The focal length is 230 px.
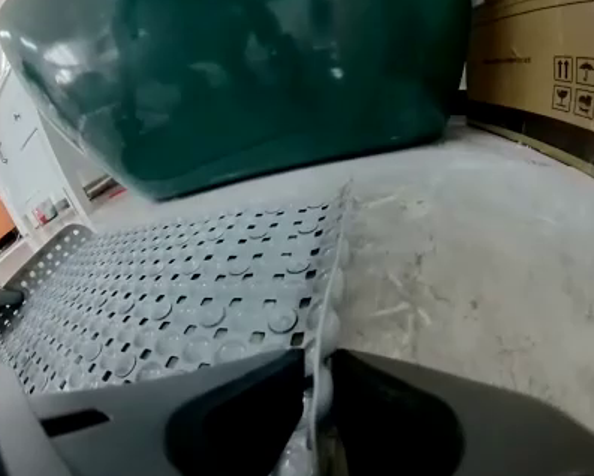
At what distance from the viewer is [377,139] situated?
14.72 inches

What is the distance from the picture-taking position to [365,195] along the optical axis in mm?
266

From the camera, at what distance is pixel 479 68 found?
37.3 cm

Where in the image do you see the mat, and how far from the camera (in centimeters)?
[163,291], 19.4 centimeters

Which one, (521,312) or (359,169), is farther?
(359,169)

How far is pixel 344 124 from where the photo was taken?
0.354m

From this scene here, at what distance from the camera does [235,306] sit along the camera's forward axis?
0.161 meters

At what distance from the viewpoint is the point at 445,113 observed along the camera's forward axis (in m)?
0.357

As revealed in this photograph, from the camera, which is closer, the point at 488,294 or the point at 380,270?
the point at 488,294

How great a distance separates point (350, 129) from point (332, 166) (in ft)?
0.237

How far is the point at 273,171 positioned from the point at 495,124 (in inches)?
20.96

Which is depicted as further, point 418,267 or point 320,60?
point 320,60

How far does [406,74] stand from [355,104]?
0.099 metres

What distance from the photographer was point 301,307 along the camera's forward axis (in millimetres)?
146

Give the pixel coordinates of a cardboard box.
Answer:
(576, 14)

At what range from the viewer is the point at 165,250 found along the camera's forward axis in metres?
0.261

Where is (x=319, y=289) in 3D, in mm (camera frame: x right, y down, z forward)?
(15, 36, 155)

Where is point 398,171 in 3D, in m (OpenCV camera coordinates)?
(0.149, -0.099, 0.306)

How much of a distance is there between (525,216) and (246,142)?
0.406 metres
